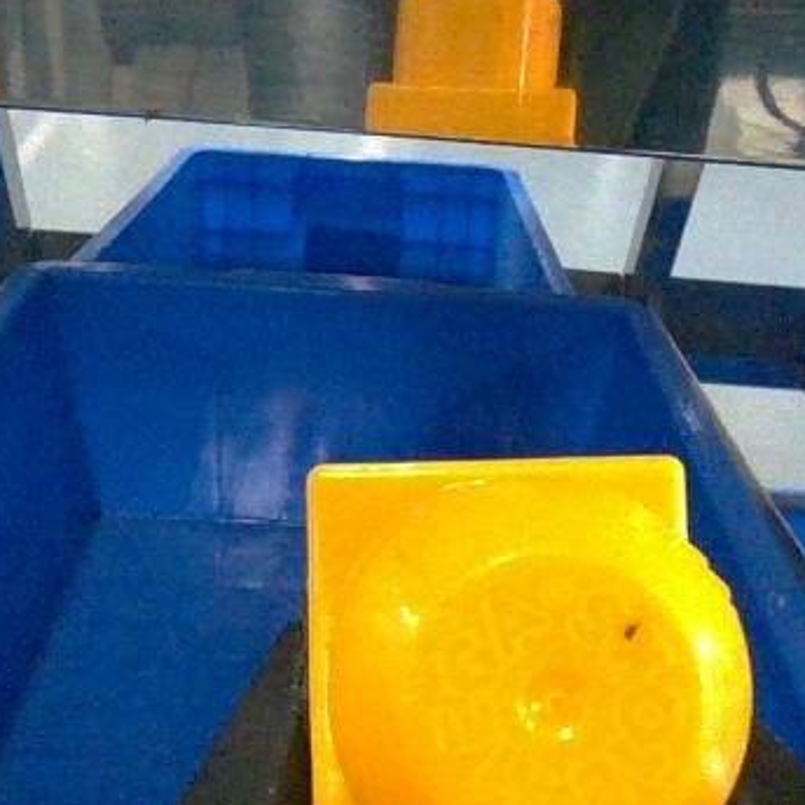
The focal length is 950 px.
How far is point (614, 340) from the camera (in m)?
0.546
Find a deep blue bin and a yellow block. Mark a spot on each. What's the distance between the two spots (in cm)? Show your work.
Deep blue bin: at (85, 569), depth ≈ 57.7 cm
Yellow block: at (551, 640), depth ≈ 6.6 cm
Offset in the image plane ≈ 20.3 cm
Depth offset = 57.7 − 6.6 = 51.1 cm
Straight-line distance = √(offset in the image plane² + depth offset²) = √(20.3² + 51.1²) = 55.0 cm
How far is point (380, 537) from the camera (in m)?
0.077
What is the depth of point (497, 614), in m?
0.067
